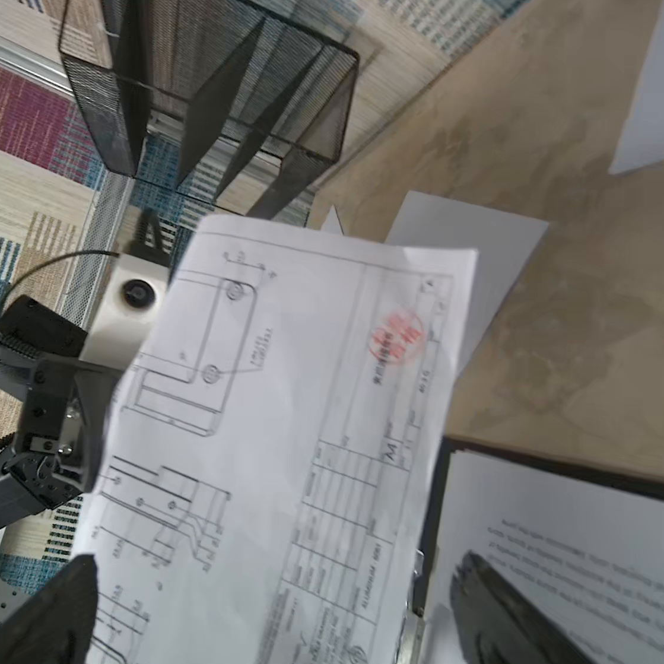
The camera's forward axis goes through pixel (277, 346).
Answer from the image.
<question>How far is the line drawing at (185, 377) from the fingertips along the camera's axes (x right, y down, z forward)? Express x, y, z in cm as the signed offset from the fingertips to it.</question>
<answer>[-3.8, -3.9, 7.8]</answer>
